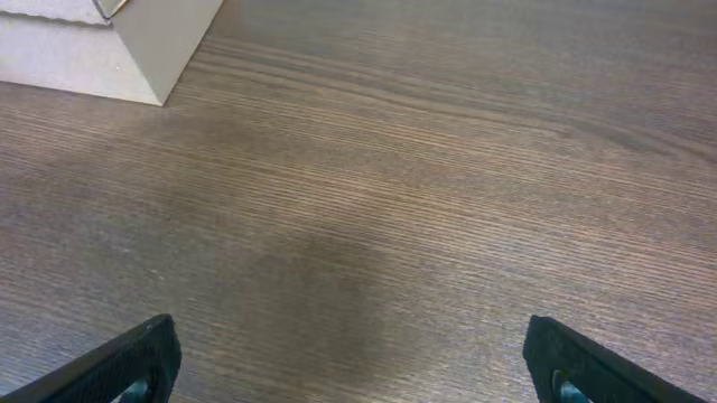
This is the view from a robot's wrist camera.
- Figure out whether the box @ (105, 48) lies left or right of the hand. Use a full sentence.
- To reach the box @ (105, 48), the hand has to go left.
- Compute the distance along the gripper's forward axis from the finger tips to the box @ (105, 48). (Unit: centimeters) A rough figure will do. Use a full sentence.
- The box @ (105, 48) lies ahead of the gripper tips, along the gripper axis, by 15 centimeters.
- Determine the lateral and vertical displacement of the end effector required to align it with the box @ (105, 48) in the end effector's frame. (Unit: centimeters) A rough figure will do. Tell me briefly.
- Shift 14 centimeters to the left and 6 centimeters up.
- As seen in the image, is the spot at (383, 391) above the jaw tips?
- No.
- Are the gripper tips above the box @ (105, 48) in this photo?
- No.
